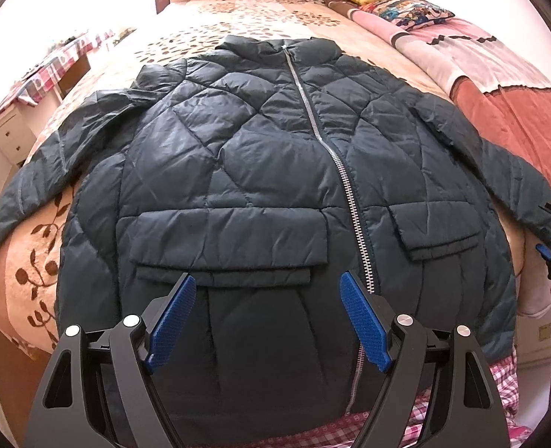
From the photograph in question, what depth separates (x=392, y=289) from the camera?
161 millimetres

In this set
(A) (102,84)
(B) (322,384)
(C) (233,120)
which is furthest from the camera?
(A) (102,84)

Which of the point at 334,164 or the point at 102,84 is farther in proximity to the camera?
the point at 102,84

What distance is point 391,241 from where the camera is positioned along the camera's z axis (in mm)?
176

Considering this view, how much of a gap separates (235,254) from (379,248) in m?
0.114

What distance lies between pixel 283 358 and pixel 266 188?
12.9 centimetres

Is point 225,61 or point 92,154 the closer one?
point 92,154

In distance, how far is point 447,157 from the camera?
0.248 m

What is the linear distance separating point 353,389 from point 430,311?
96mm

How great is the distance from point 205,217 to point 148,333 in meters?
0.109

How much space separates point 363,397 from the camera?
0.127m

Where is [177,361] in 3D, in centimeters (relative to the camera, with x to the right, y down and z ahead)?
(-7.1, 10.2, 13.4)

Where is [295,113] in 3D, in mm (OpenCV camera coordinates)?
(26, -136, 258)

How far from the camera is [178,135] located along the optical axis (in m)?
0.204

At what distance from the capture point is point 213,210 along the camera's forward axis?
6.61 inches

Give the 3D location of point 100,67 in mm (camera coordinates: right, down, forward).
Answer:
(-533, -482, 409)

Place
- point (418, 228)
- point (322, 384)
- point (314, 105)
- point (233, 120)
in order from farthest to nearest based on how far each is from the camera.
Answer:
point (314, 105) > point (233, 120) > point (418, 228) > point (322, 384)

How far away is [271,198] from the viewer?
0.178m

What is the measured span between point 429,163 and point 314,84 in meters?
0.205

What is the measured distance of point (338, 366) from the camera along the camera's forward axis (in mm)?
139

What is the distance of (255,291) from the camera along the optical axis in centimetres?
15.4

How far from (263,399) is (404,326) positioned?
0.120 meters

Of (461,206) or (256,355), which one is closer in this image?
(256,355)
